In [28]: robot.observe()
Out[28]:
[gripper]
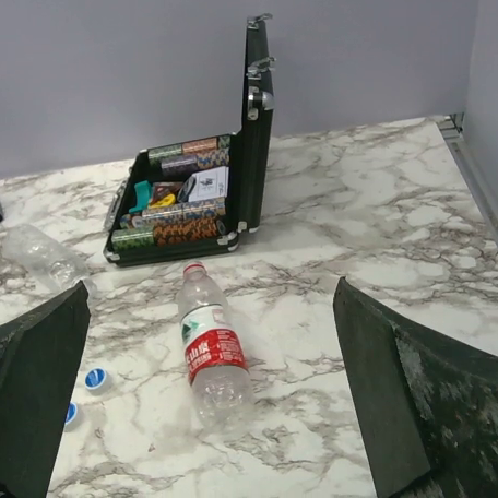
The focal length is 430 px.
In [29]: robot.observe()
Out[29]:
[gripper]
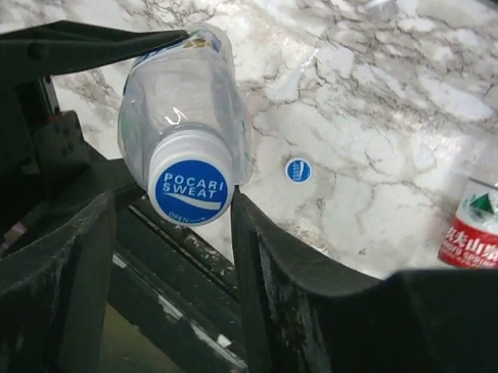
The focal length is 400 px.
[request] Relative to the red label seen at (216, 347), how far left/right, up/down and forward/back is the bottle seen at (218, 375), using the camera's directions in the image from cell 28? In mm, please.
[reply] 3 millimeters right; 22 millimeters down; 22 millimeters back
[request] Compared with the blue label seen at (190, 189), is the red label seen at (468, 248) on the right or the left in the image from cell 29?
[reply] Right
